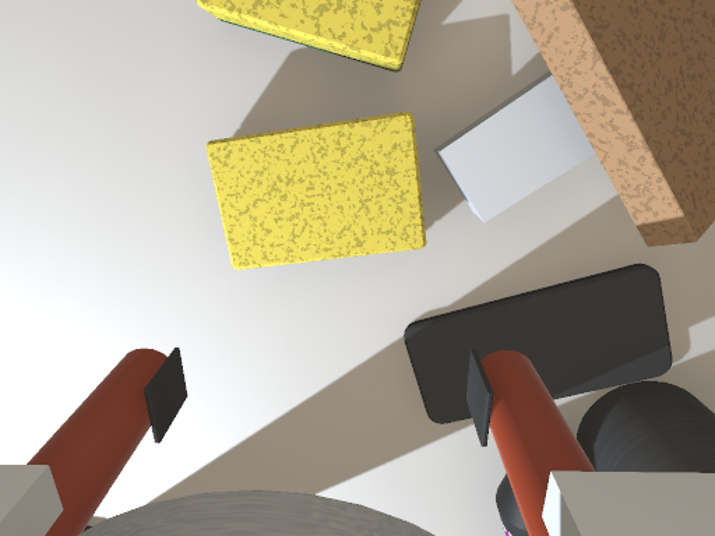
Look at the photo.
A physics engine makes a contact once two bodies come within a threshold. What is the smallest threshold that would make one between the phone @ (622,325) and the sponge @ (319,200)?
5.4 centimeters

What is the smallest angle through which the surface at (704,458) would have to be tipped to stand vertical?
0 deg

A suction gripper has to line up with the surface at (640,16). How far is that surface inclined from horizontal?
33 deg

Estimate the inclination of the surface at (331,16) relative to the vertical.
90 deg

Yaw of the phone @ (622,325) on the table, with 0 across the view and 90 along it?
18 deg

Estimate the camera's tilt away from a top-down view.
17 deg

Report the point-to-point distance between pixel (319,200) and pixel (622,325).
20.3 centimeters

